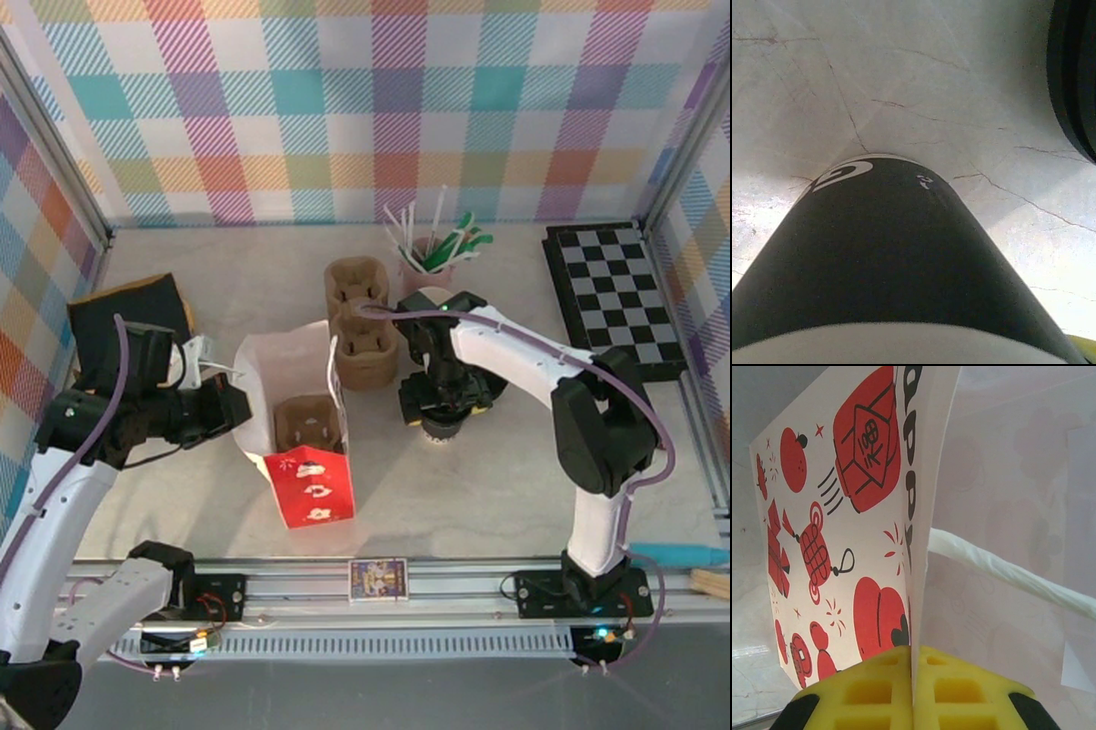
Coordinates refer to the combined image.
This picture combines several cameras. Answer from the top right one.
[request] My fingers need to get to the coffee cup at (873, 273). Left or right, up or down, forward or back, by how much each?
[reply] Left by 0.1 inches / up by 1.5 inches / back by 0.7 inches.
